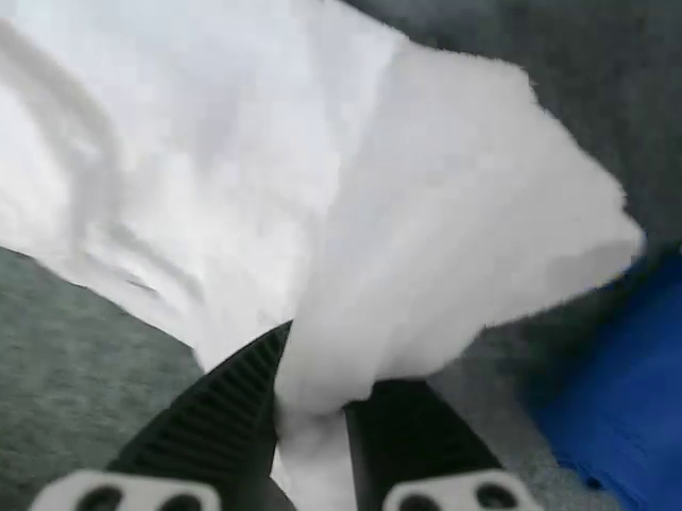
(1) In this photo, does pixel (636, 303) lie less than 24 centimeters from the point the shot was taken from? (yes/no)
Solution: yes
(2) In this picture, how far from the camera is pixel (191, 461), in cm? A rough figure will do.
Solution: 8 centimeters
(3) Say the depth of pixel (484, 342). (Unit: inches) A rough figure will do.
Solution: 8 inches
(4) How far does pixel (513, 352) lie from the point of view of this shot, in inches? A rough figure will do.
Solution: 8 inches
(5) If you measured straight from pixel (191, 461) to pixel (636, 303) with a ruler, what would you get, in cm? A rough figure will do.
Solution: 18 centimeters
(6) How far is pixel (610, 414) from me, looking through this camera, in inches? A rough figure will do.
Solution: 7 inches
